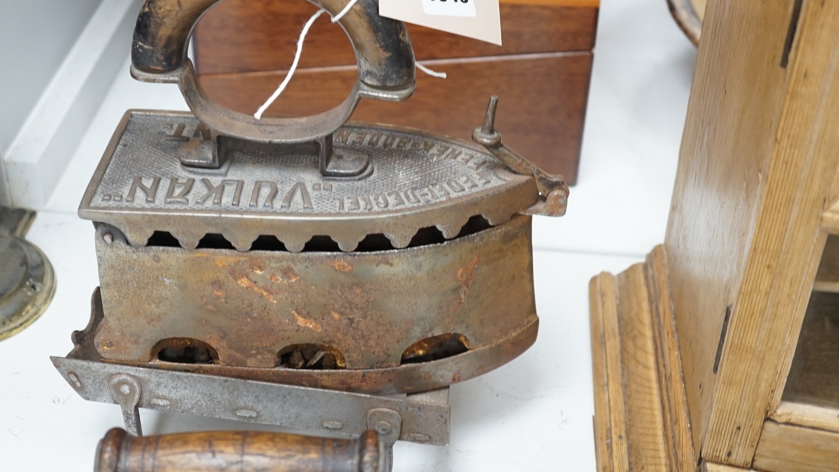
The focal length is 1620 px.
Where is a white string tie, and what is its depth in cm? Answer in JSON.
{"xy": [336, 19], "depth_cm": 67.1}
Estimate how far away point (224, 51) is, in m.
0.93
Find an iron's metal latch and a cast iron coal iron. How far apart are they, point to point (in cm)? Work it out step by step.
Iron's metal latch: at (523, 167), depth ≈ 71.0 cm
Cast iron coal iron: at (299, 220), depth ≈ 67.7 cm
Difference in the image plane ≈ 10.0 cm
Depth difference = 71.0 − 67.7 = 3.3 cm
Distance = √(difference in the image plane² + depth difference²) = √(10.0² + 3.3²) = 10.5 cm
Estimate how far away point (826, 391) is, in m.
0.68
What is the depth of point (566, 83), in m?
0.91
